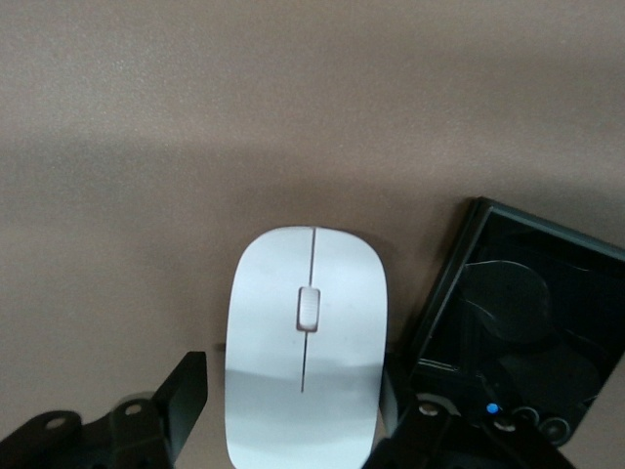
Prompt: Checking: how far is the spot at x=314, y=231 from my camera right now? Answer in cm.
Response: 13.4 cm

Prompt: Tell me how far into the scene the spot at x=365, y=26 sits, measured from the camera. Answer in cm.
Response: 12.9 cm

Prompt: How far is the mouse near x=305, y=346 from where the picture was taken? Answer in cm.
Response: 12.9 cm

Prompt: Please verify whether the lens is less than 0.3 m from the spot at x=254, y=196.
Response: Yes

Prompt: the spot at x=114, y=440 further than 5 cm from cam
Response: Yes

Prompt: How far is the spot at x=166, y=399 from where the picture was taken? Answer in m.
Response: 0.120 m

